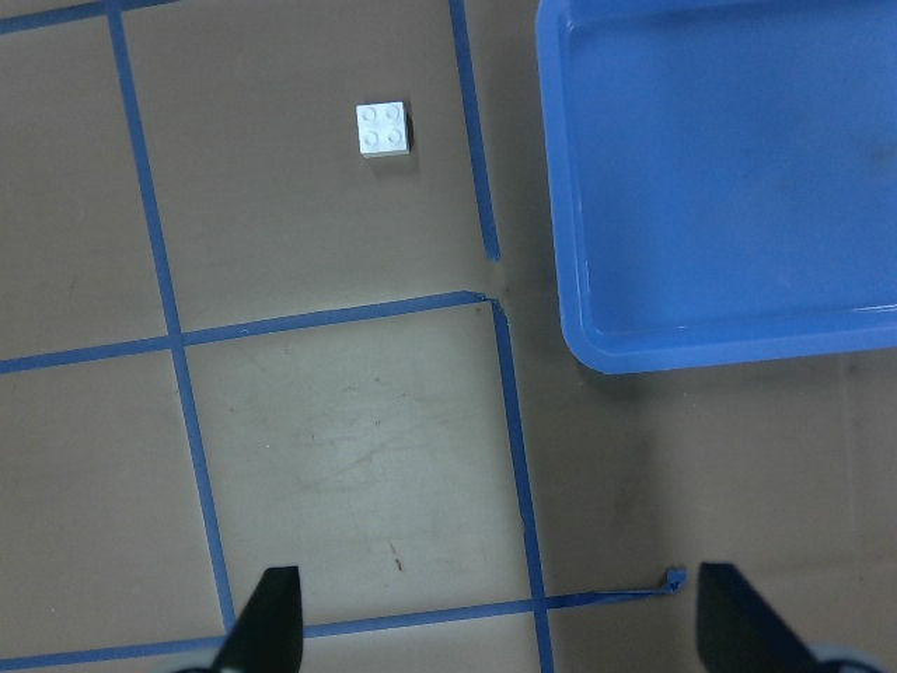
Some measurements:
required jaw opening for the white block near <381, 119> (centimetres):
3.3
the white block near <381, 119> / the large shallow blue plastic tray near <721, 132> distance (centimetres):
23.5
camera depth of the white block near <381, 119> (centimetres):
44.9
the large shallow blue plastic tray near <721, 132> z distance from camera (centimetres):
44.9
